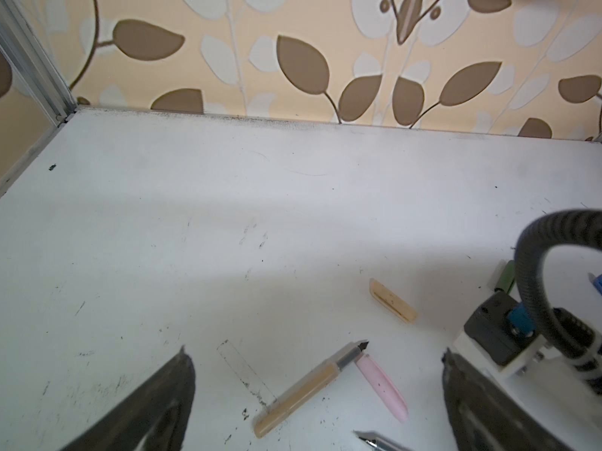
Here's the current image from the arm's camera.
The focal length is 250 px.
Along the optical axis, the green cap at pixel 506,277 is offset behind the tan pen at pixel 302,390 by 3.1 inches.
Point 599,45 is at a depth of 17.1 inches.
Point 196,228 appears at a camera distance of 13.0 inches.
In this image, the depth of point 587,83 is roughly 19.0 inches.
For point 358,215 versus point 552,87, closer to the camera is point 358,215.
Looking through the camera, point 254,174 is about 15.6 inches away.
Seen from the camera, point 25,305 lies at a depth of 10.3 inches.
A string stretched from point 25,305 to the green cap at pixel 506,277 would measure 20.8 inches.
